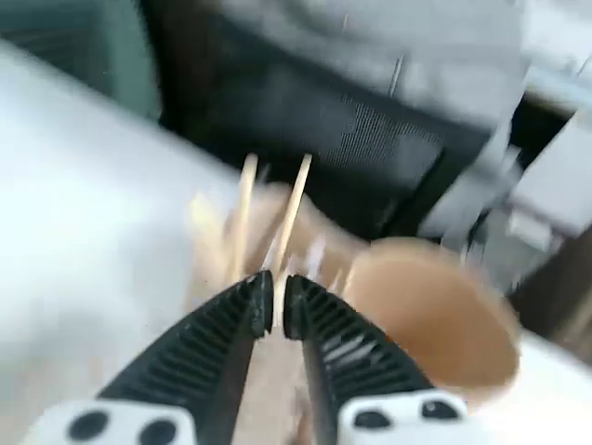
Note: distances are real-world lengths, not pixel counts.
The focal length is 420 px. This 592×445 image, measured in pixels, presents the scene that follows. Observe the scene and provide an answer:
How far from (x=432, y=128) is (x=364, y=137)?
0.277 feet

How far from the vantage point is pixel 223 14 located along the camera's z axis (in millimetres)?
431

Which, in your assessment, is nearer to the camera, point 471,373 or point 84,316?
point 471,373

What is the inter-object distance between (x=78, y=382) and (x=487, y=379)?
0.254 meters

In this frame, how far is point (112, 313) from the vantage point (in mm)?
329

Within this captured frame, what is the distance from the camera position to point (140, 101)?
95.8cm

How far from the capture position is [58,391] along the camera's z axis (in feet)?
0.907

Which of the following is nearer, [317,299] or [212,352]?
[212,352]

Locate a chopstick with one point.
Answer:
[296, 209]

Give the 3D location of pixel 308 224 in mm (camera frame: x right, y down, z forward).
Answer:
(7, 1, 248)

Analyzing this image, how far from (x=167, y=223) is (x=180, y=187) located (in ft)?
0.196

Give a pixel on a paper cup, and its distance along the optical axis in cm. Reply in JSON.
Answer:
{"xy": [436, 315], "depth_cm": 20.1}

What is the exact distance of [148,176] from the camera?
0.458 meters

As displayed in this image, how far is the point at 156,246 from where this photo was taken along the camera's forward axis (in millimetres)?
390

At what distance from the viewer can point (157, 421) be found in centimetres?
7.2

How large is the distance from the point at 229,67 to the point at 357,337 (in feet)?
1.447

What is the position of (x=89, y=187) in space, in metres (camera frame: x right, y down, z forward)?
(-0.204, -0.035, 0.422)

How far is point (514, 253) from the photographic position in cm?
163.4

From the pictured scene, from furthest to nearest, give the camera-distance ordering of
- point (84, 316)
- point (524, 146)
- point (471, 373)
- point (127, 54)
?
point (524, 146) > point (127, 54) > point (84, 316) > point (471, 373)
